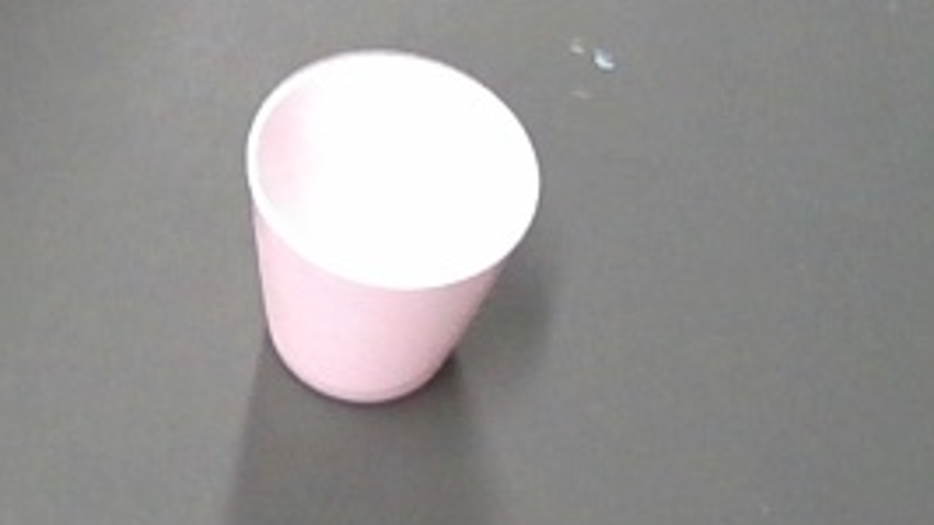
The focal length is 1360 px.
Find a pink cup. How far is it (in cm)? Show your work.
Position in the image: (393, 173)
Endpoints: (378, 53), (419, 383)
Size in pixels = sqrt((419 - 378)^2 + (383 - 53)^2) = 333 px
Actual size ≈ 9.4 cm
Depth = focal length * actual size / size in pixels = 1360 * 9.4 / 333 = 38.4 cm
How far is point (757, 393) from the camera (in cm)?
41.9
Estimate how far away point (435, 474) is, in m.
0.393
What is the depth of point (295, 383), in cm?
40.6
